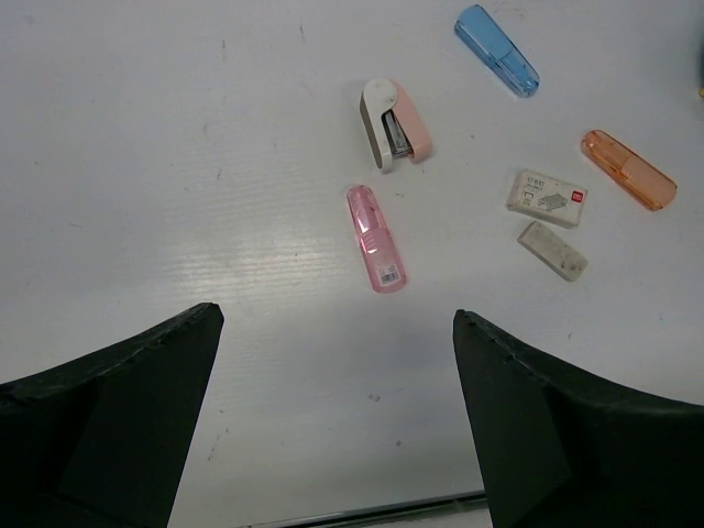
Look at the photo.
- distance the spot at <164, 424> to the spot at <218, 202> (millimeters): 251
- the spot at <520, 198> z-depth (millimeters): 334
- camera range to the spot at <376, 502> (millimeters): 330
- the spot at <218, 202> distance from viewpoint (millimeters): 336
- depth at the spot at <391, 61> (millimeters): 349
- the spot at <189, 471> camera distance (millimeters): 324
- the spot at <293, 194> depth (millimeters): 339
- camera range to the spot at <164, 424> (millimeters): 108
